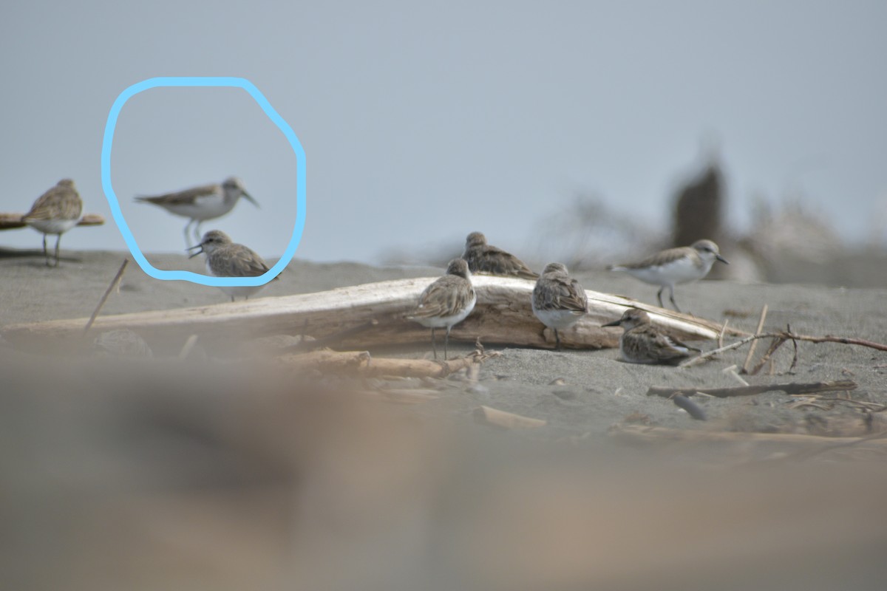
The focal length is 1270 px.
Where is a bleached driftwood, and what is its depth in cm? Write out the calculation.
Location: (372, 363)
Opposite edges: (276, 360), (477, 361)
Size in pixels = √((477 − 276)² + (361 − 360)²) = 201 px
Physical size ≈ 22.8 cm
Depth = focal length × physical size / size in pixels = 1270 × 22.8 / 201 = 144.1 cm
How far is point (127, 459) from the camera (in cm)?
82.5
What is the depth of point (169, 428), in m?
0.835
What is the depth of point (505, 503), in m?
0.828
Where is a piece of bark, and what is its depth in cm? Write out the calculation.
Location: (757, 389)
Opposite edges: (647, 392), (856, 385)
Size in pixels = √((856 − 647)² + (392 − 385)²) = 209 px
Physical size ≈ 24.2 cm
Depth = focal length × physical size / size in pixels = 1270 × 24.2 / 209 = 147.1 cm
